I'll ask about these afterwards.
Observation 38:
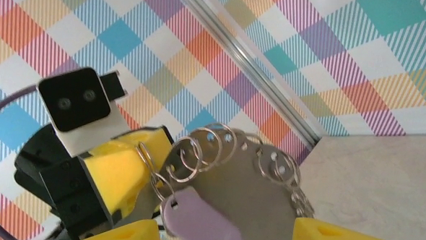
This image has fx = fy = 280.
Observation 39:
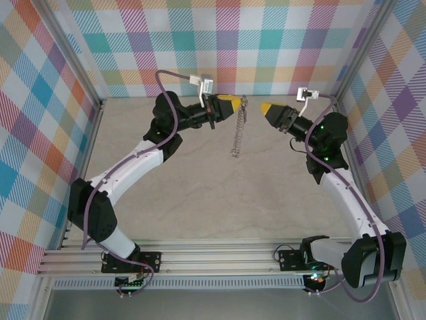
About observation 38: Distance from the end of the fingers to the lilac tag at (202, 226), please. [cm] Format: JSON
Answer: {"answer_cm": 4.8}
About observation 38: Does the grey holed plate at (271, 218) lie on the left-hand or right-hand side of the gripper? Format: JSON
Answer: {"answer": "right"}
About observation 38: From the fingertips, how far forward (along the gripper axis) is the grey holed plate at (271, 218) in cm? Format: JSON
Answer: {"answer_cm": 4.4}
